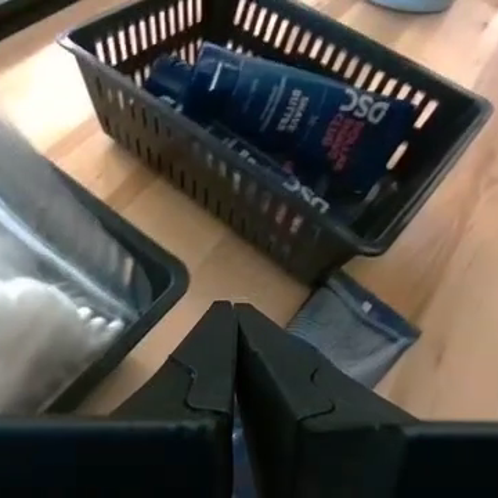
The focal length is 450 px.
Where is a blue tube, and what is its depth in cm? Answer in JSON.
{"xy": [335, 126], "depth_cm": 20.3}
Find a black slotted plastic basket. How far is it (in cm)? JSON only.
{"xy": [274, 29], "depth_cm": 23.0}
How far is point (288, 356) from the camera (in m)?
0.08
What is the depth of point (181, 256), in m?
0.20
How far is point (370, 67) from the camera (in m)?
0.22
